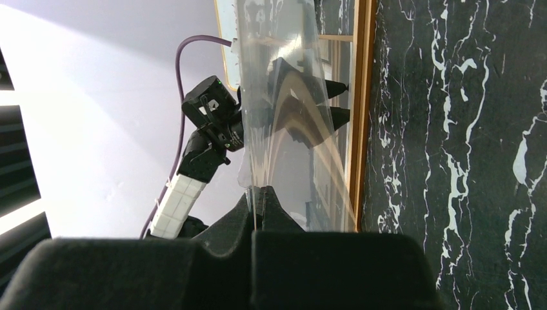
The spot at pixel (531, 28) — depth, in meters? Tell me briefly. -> Maybe 0.151 m.
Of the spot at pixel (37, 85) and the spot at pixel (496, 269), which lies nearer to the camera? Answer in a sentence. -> The spot at pixel (496, 269) is closer.
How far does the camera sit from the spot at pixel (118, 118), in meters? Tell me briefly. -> Roughly 0.934 m from the viewpoint.
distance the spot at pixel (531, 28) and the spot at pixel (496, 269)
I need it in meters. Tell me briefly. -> roughly 0.150 m
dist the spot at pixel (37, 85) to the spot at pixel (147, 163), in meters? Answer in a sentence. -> I'd say 0.419 m.
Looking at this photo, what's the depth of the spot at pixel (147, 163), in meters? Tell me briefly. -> Somewhere near 0.975 m.
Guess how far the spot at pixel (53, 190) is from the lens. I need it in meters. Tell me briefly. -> Close to 0.982 m.
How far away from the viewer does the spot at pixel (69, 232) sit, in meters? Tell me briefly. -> Somewhere near 1.021 m.
